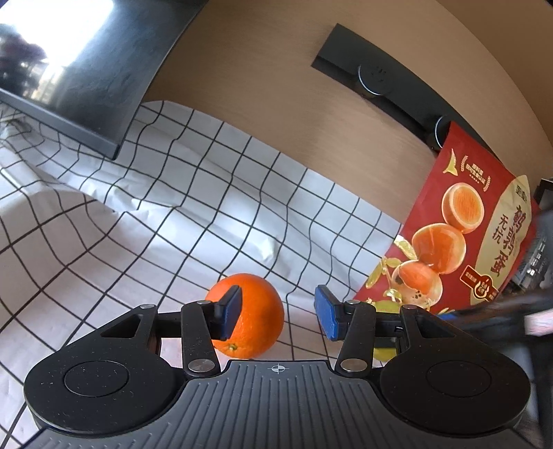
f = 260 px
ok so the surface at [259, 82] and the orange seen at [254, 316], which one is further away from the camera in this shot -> surface at [259, 82]
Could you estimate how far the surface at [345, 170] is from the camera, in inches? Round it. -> 15
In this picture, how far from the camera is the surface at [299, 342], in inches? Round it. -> 11
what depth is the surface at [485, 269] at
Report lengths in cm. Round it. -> 31
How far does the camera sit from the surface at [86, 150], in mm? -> 286
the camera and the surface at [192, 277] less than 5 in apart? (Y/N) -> N
